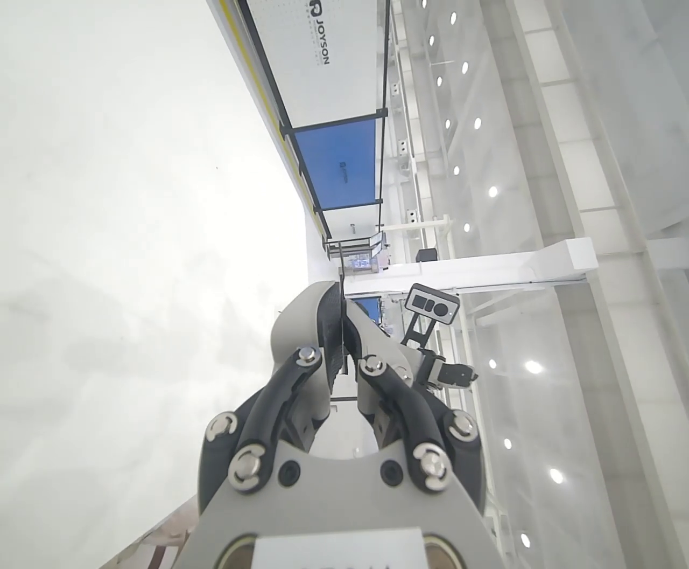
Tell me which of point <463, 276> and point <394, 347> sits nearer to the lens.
point <394, 347>
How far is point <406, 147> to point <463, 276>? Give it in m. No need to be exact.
3.4 m
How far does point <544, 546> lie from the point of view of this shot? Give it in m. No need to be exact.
2.9 m
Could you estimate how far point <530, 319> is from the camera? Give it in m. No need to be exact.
3.4 m
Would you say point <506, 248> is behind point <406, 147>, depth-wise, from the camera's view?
nope
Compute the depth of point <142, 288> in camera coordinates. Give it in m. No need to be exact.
0.2 m
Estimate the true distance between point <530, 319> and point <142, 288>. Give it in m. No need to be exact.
4.3 m
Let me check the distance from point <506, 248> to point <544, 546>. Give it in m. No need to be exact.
4.0 m
